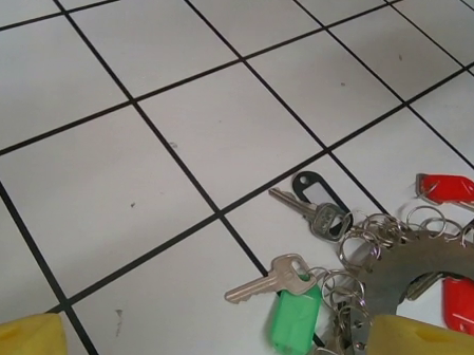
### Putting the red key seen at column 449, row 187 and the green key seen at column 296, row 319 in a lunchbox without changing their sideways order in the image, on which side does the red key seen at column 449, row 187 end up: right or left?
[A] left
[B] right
B

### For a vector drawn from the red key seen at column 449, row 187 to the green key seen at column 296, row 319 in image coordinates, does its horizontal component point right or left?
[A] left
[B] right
A

